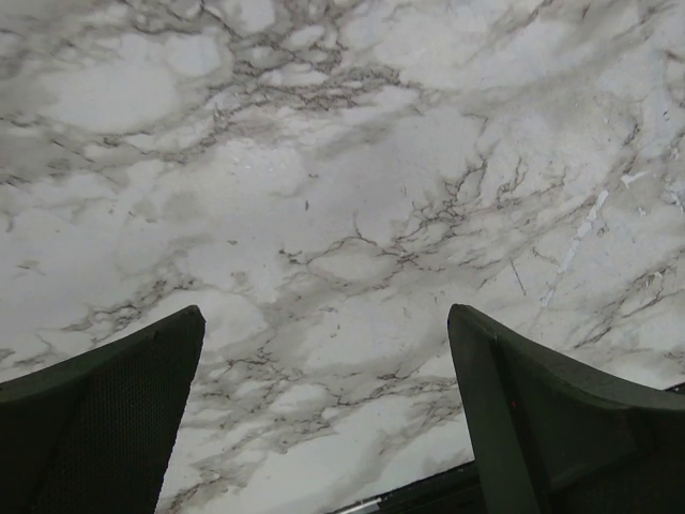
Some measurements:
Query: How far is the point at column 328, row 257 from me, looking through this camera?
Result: 28.6 cm
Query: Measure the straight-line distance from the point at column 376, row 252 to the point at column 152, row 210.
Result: 15.0 cm
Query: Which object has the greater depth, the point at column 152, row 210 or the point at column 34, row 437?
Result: the point at column 152, row 210
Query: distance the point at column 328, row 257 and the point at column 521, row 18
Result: 19.0 cm
